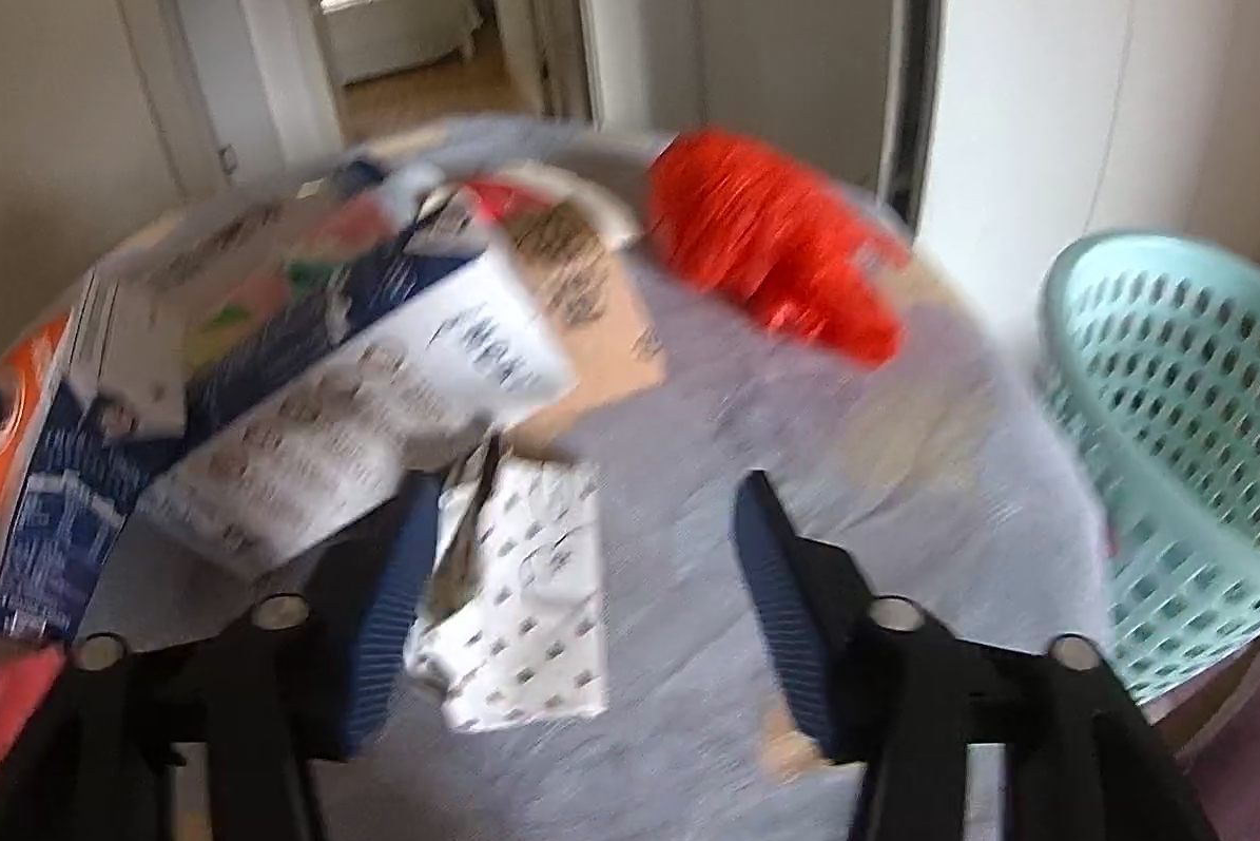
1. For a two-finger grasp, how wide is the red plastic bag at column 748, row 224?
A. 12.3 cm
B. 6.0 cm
B
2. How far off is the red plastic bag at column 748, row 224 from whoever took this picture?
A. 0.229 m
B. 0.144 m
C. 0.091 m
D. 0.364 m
A
